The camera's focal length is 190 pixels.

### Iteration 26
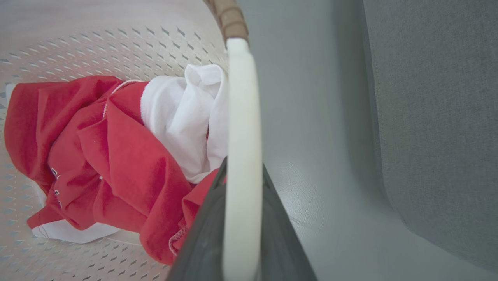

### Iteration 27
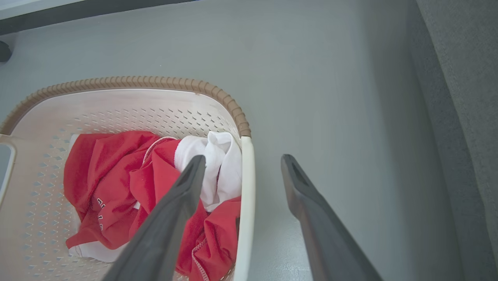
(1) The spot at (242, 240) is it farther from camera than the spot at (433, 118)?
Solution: no
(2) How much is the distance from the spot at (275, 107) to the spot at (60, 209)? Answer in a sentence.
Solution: The Euclidean distance from the spot at (275, 107) to the spot at (60, 209) measures 341 millimetres.
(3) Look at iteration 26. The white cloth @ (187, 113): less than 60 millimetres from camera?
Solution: no
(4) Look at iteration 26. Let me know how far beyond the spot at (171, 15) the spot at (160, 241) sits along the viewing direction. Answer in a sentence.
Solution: The extra depth of the spot at (160, 241) over the spot at (171, 15) is 33 millimetres.
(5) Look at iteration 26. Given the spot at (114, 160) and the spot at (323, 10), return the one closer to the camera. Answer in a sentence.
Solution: Between the spot at (114, 160) and the spot at (323, 10), the one more in the foreground is the spot at (114, 160).
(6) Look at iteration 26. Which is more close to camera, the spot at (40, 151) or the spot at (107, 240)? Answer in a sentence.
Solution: The nearer to the camera, of the spot at (40, 151) and the spot at (107, 240), is the spot at (40, 151).
